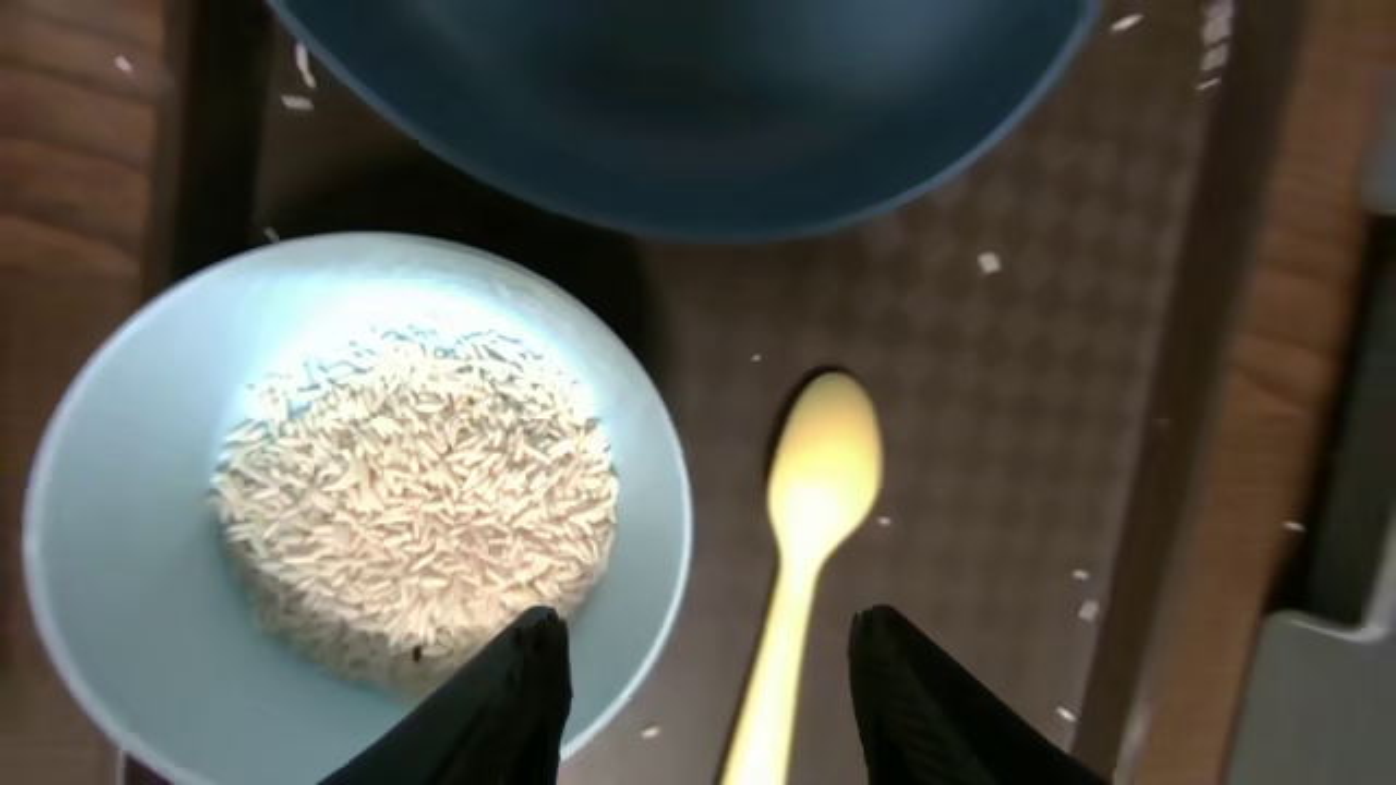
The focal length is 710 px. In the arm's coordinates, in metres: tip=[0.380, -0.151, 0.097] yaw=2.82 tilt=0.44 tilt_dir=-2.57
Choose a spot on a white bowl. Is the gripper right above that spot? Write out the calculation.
White bowl: at (110, 502)
Where the gripper would land: (598, 482)
Offset right in the image ≈ -0.096 m
Offset up in the image ≈ 0.008 m, after correcting for the viewing angle (in raw pixels, the point is below the landing spot)
Image right, in the arm's axes = (cos(yaw), sin(yaw)) = (cos(2.82), sin(2.82)) = (-0.949, 0.316)
Image up, in the arm's axes = (-sin(yaw), cos(yaw)) = (-0.316, -0.949)
Move = offset right × image right + offset up × image up = -0.096 × (-0.949, 0.316) + 0.008 × (-0.316, -0.949) = (0.089, -0.038) m
New position = tip + move = (0.380, -0.151) + (0.089, -0.038) = (0.469, -0.189) m
Distance to move = √(0.089² + (-0.038)²) = 0.097 m
Lined up (within 0.02 m)? 0.097 ≥ 0.02, so no
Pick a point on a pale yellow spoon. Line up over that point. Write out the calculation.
Pale yellow spoon: at (819, 502)
Where the gripper would land: (598, 482)
Offset right in the image ≈ 0.064 m
Offset up in the image ≈ -0.010 m
Image right, in the arm's axes = (cos(yaw), sin(yaw)) = (cos(2.82), sin(2.82)) = (-0.949, 0.316)
Image up, in the arm's axes = (-sin(yaw), cos(yaw)) = (-0.316, -0.949)
Move = offset right × image right + offset up × image up = 0.064 × (-0.949, 0.316) + (-0.010) × (-0.316, -0.949) = (-0.058, 0.030) m
New position = tip + move = (0.380, -0.151) + (-0.058, 0.030) = (0.322, -0.121) m
Distance to move = √((-0.058)² + 0.030²) = 0.065 m
Lined up before the move (within 0.02 m)? 0.065 ≥ 0.02, so no
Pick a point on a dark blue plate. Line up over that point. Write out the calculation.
Dark blue plate: at (699, 110)
Where the gripper would land: (598, 482)
Offset right in the image ≈ 0.028 m
Offset up in the image ≈ 0.097 m
Image right, in the arm's axes = (cos(yaw), sin(yaw)) = (cos(2.82), sin(2.82)) = (-0.949, 0.316)
Image up, in the arm's axes = (-sin(yaw), cos(yaw)) = (-0.316, -0.949)
Move = offset right × image right + offset up × image up = 0.028 × (-0.949, 0.316) + 0.097 × (-0.316, -0.949) = (-0.057, -0.083) m
New position = tip + move = (0.380, -0.151) + (-0.057, -0.083) = (0.323, -0.234) m
Distance to move = √((-0.057)² + (-0.083)²) = 0.101 m
Lined up before the move (within 0.02 m)? 0.101 ≥ 0.02, so no
